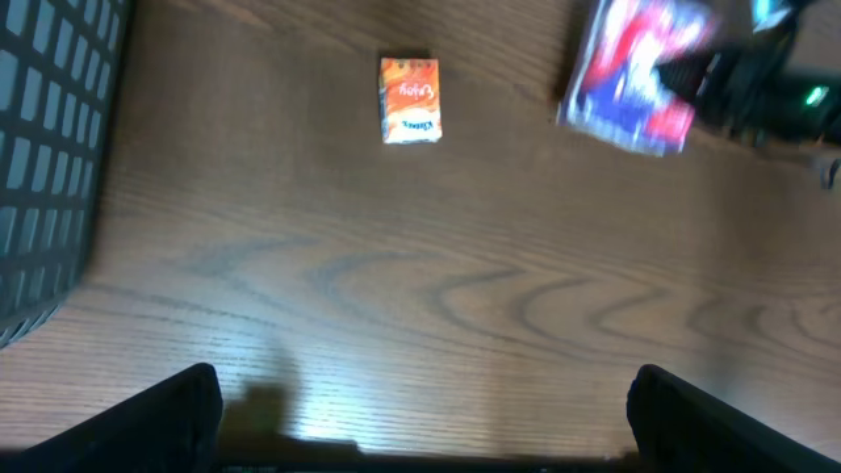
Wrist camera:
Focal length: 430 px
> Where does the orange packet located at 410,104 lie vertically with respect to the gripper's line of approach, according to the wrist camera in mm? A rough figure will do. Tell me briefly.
10 mm up in the tool frame.
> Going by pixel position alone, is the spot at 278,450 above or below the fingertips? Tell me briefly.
In the picture, the spot at 278,450 is below the fingertips.
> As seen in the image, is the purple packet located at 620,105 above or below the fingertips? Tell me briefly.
In the image, the purple packet located at 620,105 is above the fingertips.
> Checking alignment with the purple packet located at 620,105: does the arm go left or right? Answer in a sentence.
It's right for the purple packet located at 620,105.
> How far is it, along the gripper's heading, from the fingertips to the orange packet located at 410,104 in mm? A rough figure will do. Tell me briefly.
332 mm more.
